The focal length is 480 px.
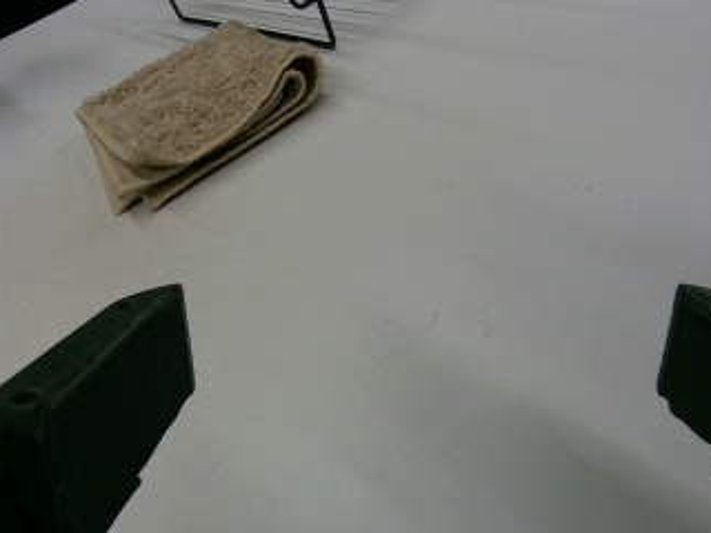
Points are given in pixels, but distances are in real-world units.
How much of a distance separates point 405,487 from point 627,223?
0.388 ft

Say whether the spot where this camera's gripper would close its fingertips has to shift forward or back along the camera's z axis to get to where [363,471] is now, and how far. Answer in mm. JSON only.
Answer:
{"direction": "forward", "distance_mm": 24}

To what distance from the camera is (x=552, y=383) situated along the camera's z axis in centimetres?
13.8

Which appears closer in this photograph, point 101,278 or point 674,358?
point 674,358

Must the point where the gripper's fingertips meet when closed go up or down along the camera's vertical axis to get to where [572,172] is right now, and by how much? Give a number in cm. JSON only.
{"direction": "up", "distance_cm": 4.5}

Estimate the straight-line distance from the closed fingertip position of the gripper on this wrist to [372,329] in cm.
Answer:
5.8

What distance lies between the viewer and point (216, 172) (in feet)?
0.847

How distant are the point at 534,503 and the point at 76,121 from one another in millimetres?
373

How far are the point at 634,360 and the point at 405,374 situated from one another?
67 mm

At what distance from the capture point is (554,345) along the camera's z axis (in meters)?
0.145

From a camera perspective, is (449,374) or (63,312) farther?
(63,312)

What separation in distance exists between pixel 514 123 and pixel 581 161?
0.130 ft

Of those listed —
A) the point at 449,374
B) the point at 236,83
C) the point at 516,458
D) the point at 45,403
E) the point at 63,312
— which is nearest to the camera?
the point at 45,403

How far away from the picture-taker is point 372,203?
0.210 meters

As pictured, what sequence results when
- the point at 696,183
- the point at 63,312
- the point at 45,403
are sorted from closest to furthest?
the point at 45,403
the point at 696,183
the point at 63,312

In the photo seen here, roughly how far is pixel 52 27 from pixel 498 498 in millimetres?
625

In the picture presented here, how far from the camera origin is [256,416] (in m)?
0.157

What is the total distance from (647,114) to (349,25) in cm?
21.4

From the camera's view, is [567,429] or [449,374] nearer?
[567,429]

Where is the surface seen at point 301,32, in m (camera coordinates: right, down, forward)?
(-0.039, -0.169, 0.350)

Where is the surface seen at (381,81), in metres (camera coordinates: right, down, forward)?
(0.015, -0.106, 0.275)

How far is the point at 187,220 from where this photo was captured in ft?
0.777

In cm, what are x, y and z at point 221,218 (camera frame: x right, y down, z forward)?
(-6.3, -2.3, 23.1)

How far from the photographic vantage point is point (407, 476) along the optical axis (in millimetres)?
132

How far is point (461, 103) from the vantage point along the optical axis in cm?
24.1

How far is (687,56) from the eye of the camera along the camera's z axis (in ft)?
0.715

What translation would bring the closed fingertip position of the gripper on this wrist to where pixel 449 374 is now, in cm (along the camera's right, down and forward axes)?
(1.5, 2.7, 3.7)
